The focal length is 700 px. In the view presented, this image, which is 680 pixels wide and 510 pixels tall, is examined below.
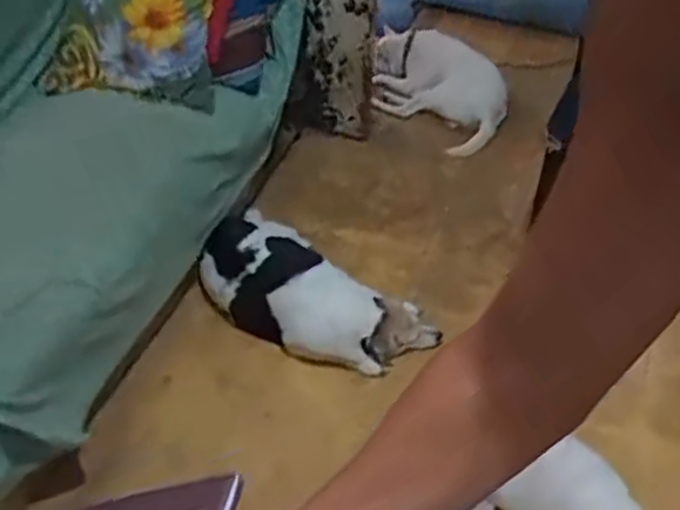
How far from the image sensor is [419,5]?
2.70 meters

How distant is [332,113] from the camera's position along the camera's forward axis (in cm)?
221.5

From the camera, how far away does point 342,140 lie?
2365 millimetres

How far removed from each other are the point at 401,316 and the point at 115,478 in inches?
26.78

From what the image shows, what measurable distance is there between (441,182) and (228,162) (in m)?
0.68

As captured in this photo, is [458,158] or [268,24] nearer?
[268,24]

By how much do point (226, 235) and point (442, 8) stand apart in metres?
1.49

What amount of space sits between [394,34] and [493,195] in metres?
0.71

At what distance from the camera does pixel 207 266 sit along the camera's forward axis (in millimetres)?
1713

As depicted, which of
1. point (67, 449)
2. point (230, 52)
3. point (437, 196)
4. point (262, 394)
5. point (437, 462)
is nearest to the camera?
point (437, 462)

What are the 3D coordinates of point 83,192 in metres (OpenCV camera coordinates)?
(-0.545, -0.134, 1.531)

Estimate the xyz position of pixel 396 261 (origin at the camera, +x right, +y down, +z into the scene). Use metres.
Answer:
(0.147, 0.017, 1.833)

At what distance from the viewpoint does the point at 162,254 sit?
1.70m

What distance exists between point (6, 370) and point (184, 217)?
0.58 m

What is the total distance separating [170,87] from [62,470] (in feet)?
2.81

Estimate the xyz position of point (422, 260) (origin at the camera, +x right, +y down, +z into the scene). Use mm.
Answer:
(216, 14, 1843)

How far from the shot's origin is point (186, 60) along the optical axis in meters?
1.63

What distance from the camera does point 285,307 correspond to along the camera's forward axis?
1660 mm

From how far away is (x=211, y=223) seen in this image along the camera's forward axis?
69.06 inches

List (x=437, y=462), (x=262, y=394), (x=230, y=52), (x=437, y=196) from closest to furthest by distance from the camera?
(x=437, y=462)
(x=262, y=394)
(x=230, y=52)
(x=437, y=196)

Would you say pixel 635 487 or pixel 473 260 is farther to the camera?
pixel 473 260

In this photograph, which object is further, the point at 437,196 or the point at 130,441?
the point at 437,196

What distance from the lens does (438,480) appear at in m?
0.43
